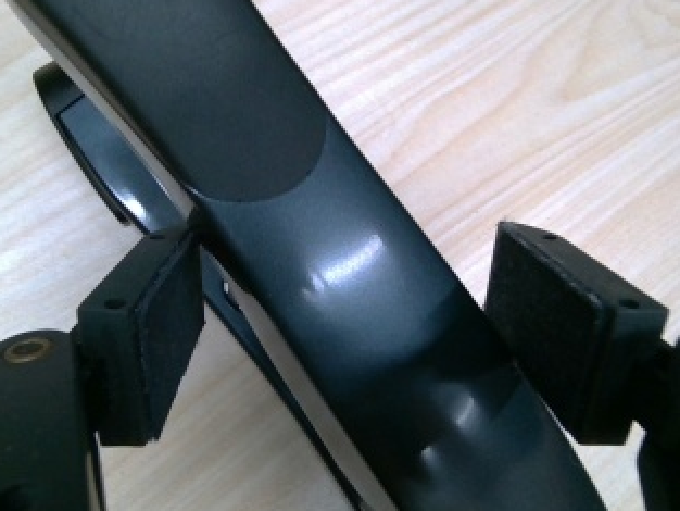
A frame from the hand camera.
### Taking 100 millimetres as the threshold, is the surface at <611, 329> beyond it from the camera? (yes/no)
no

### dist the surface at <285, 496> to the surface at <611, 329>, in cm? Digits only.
11.9

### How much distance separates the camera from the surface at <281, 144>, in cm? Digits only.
8.8

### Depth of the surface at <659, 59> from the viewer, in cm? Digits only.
22.6

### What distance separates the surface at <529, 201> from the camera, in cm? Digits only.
19.5

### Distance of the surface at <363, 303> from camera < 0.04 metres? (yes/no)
no

